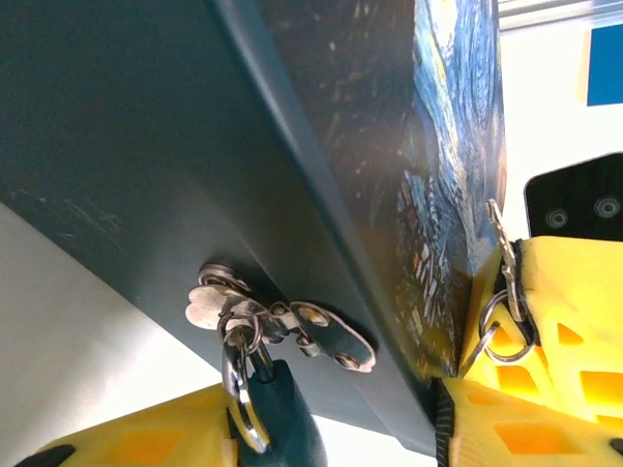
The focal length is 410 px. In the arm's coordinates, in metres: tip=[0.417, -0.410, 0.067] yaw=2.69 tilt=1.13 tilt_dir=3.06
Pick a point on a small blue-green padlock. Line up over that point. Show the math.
Small blue-green padlock: pixel (282, 447)
Spot straight below the gripper: (338, 399)
Gap right in the picture ≈ -0.019 m
Gap up in the picture ≈ -0.002 m
Picture right, in the arm's axes = (cos(yaw), sin(yaw)) = (cos(2.69), sin(2.69)) = (-0.900, 0.436)
Picture up, in the arm's axes = (-sin(yaw), cos(yaw)) = (-0.436, -0.900)
Move = gap right × picture right + gap up × picture up = -0.019 × (-0.900, 0.436) + (-0.002) × (-0.436, -0.900) = (0.018, -0.006) m
New position = tip + move = (0.417, -0.410) + (0.018, -0.006) = (0.435, -0.416) m
Distance to move = √(0.018² + (-0.006)²) = 0.019 m
Lined up before moving (within 0.02 m)? 0.019 < 0.02, so yes
